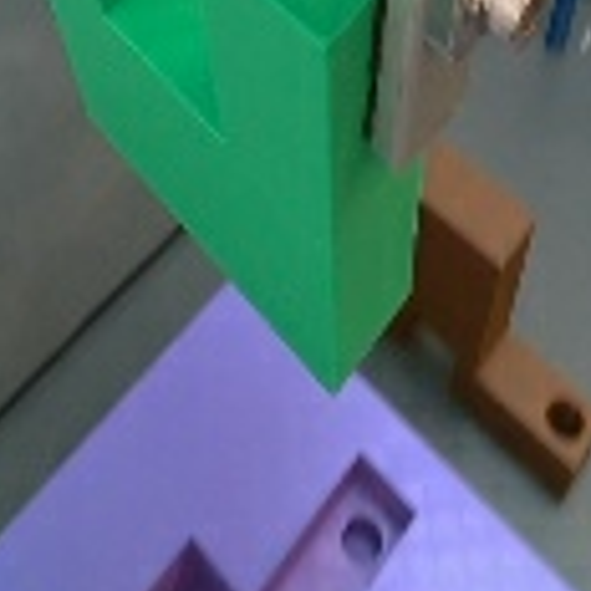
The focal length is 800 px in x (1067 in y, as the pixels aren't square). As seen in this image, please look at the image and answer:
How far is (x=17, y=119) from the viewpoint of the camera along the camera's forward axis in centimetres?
44.4

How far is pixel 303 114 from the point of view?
137 mm

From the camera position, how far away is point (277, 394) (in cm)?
39.3

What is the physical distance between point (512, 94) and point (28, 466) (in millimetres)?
370

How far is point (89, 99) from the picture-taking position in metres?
0.232

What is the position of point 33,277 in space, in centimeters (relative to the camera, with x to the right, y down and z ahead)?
(-14.9, -0.8, 45.2)

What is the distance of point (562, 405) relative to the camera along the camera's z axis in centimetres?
42.4

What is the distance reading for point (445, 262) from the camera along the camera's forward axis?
39.9 centimetres

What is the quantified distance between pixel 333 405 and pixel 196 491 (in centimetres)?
7.2

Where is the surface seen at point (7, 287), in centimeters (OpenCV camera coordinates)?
(-16.1, -0.3, 44.5)

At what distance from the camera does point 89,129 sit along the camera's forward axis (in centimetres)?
46.7

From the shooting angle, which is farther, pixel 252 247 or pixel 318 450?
pixel 318 450

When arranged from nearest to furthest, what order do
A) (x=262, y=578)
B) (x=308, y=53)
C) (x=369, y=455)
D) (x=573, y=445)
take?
(x=308, y=53) → (x=262, y=578) → (x=369, y=455) → (x=573, y=445)

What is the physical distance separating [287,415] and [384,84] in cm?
26.5

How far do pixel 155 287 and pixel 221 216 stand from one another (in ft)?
0.984

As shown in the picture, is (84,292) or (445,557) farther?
(84,292)

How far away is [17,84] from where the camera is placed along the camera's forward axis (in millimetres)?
443

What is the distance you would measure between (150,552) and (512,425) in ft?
0.630

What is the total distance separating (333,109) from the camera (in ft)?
0.433

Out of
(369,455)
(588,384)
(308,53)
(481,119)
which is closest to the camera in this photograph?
(308,53)

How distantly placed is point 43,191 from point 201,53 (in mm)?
298

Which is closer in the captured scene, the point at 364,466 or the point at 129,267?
the point at 364,466

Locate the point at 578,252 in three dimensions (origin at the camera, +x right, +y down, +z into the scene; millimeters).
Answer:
(177, -21, 501)
